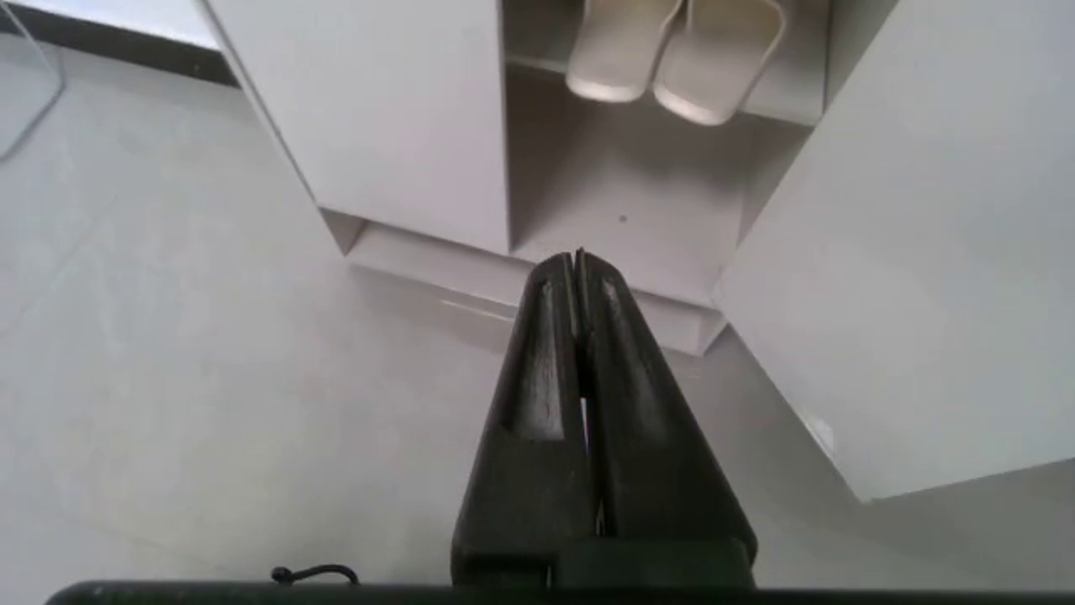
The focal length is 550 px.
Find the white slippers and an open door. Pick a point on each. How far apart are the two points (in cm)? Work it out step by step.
White slippers: at (681, 51), depth ≈ 52.5 cm
Open door: at (941, 252), depth ≈ 39.4 cm
Gap across the image ≈ 25.5 cm
Depth gap = 52.5 - 39.4 = 13.1 cm
Distance = √(gap across the image² + depth gap²) = √(25.5² + 13.1²) = 28.7 cm
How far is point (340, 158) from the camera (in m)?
0.633
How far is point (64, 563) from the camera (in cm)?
71.9
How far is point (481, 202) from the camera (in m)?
0.631
